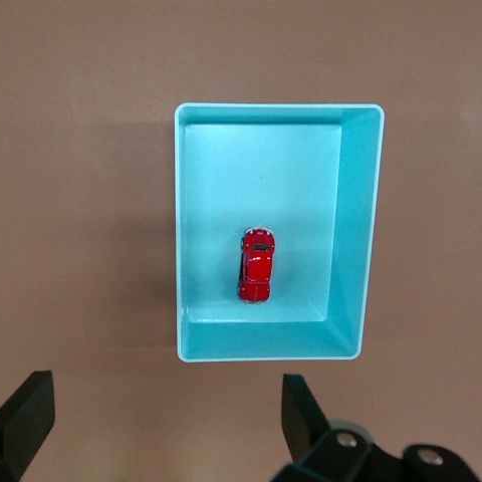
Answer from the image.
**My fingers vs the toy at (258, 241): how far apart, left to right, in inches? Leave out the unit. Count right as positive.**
+3.9

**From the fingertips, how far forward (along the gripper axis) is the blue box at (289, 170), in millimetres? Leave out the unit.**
405

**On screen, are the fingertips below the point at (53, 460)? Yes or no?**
No.

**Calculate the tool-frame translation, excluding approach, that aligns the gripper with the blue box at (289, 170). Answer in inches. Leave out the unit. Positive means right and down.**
+5.8, -4.6

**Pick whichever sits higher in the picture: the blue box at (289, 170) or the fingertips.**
The blue box at (289, 170).

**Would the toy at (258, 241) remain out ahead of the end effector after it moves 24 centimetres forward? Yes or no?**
Yes.

